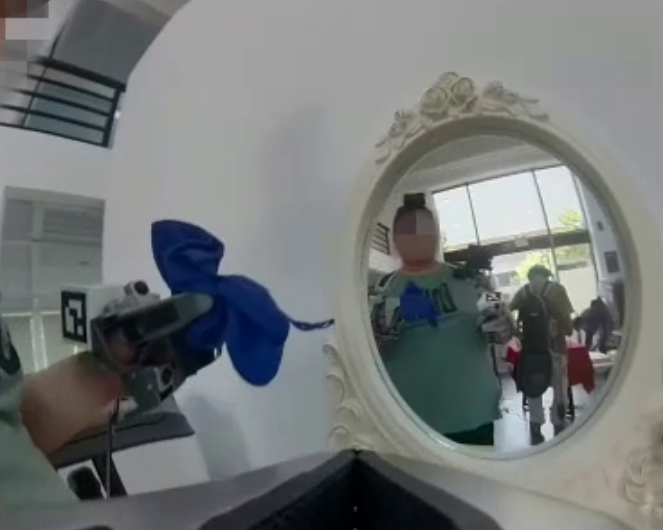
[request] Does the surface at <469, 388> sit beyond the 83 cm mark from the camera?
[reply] Nope
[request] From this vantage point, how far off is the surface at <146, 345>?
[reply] 8.7 in
